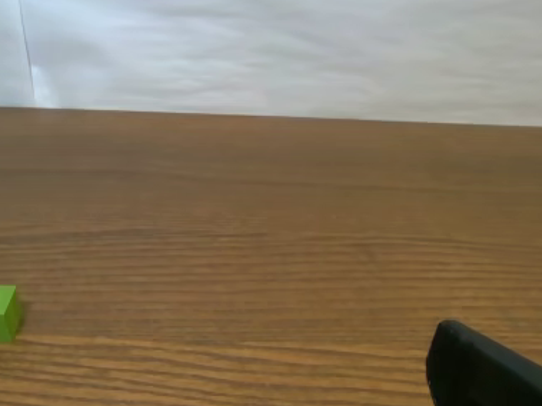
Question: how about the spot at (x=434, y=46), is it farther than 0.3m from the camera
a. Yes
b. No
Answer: a. Yes

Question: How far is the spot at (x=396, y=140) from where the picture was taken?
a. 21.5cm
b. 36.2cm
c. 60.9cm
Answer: c. 60.9cm

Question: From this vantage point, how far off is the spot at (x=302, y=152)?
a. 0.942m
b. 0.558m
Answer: b. 0.558m

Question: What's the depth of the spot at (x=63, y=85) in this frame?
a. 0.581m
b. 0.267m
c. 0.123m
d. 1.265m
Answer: a. 0.581m

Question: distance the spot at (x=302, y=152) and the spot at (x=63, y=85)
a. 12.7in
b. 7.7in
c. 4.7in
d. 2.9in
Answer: a. 12.7in

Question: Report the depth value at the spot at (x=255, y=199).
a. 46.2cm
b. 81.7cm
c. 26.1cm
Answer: a. 46.2cm

